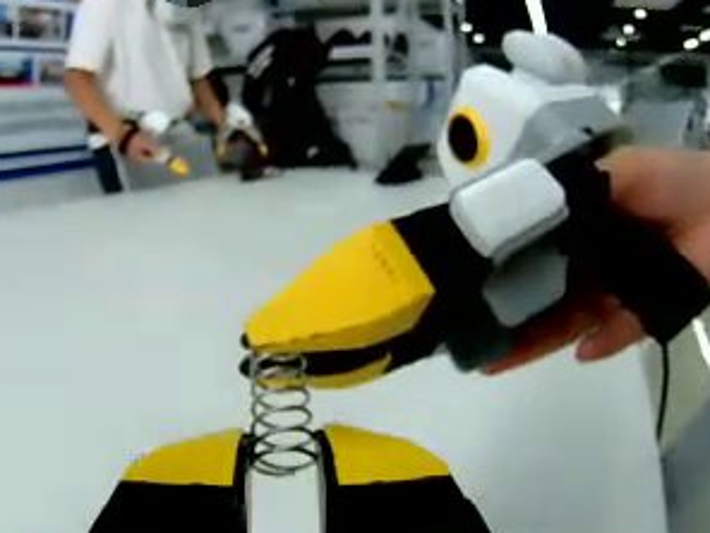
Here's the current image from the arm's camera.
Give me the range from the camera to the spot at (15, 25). Somewhere near 179.0 cm.
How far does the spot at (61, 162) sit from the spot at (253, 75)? Around 109.5 cm, point to point.
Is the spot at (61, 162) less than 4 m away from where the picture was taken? yes
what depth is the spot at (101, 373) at It's 38.3 cm away.
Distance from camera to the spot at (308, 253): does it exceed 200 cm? no
